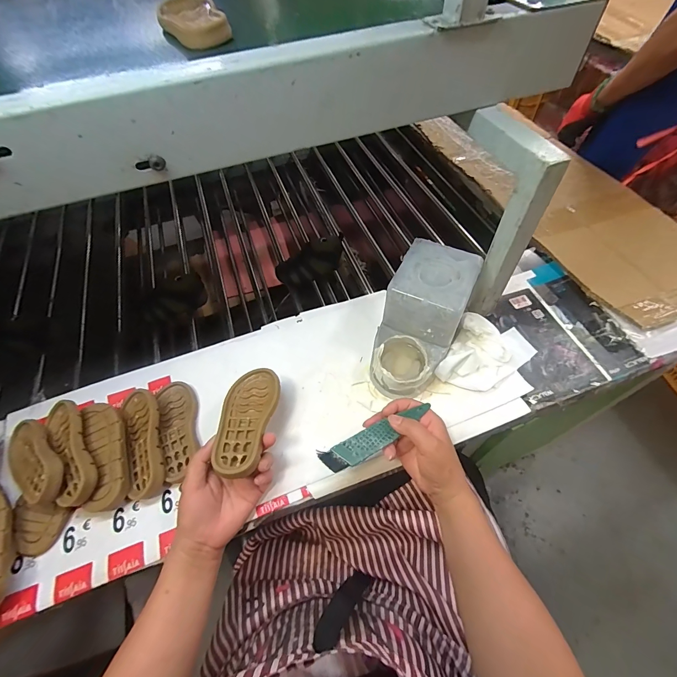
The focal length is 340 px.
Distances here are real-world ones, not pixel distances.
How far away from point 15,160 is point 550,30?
546 millimetres

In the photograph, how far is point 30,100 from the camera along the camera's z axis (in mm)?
289

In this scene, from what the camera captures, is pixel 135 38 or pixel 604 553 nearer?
pixel 135 38

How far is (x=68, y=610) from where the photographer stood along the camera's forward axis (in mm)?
701

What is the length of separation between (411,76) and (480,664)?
1.921 feet

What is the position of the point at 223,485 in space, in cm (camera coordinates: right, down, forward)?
(-13.4, 17.2, 40.4)

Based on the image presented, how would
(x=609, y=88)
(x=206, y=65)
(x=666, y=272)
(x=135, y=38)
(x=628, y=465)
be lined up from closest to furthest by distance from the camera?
1. (x=206, y=65)
2. (x=135, y=38)
3. (x=666, y=272)
4. (x=609, y=88)
5. (x=628, y=465)

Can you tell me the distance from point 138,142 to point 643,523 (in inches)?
62.35

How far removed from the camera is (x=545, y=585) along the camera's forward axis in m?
1.024

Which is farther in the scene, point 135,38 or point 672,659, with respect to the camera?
point 672,659

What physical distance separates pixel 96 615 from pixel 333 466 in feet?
2.683

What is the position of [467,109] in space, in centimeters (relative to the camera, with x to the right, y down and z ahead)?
(15.3, -27.1, 40.7)

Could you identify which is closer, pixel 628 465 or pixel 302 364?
pixel 302 364

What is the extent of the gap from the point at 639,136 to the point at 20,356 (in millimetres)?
1288

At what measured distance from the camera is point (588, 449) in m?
1.214

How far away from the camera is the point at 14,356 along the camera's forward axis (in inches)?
25.65

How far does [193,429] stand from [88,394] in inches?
7.83

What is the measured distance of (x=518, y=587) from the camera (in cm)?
33.4

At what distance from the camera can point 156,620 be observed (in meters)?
0.343

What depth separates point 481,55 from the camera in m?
0.364

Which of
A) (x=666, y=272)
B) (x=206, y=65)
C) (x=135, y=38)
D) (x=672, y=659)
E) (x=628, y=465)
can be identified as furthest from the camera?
(x=628, y=465)

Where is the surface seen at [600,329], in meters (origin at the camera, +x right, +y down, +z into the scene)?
(0.405, -0.014, 0.533)

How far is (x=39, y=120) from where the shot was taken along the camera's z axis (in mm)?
280
